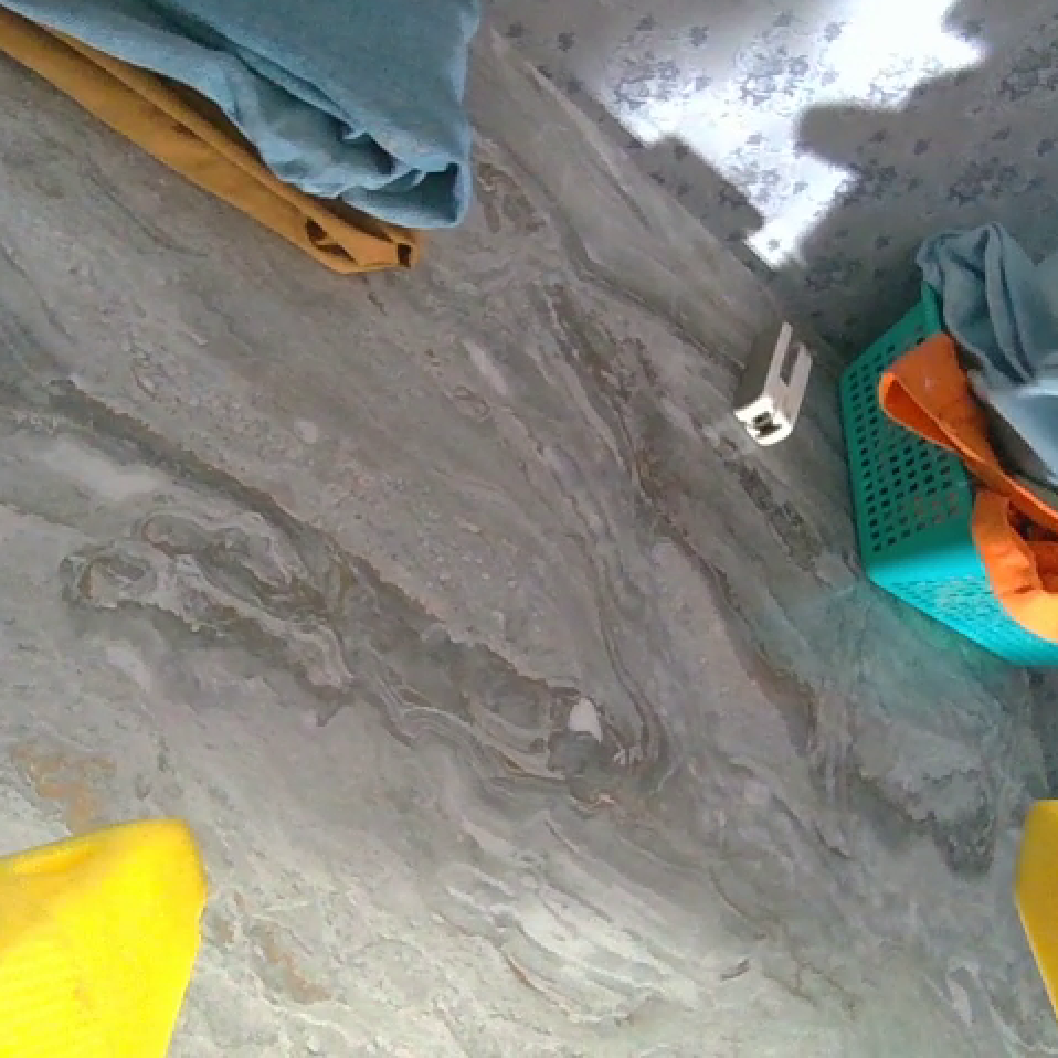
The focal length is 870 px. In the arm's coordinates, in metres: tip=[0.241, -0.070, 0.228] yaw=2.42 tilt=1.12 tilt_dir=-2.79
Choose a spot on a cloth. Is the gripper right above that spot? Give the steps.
Cloth: at (149, 109)
Going straight down, the gripper lands at: (33, 915)
Offset right in the picture ~ -0.038 m, after correcting for the viewing angle (in raw pixels, the point is right of the landing spot)
Offset up in the picture ~ 0.270 m
Picture right, in the arm's axes = (cos(yaw), sin(yaw)) = (cos(2.42), sin(2.42)) = (-0.751, 0.661)
Picture up, in the arm's axes = (-sin(yaw), cos(yaw)) = (-0.661, -0.751)
Move = offset right * picture right + offset up * picture up = -0.038 * (-0.751, 0.661) + 0.270 * (-0.661, -0.751) = (-0.150, -0.228) m
New position = tip + move = (0.241, -0.070) + (-0.150, -0.228) = (0.091, -0.298) m
Distance to move = sqrt((-0.150)**2 + (-0.228)**2) = 0.273 m
Lined up (within 0.02 m)? 0.273 >= 0.02, so no
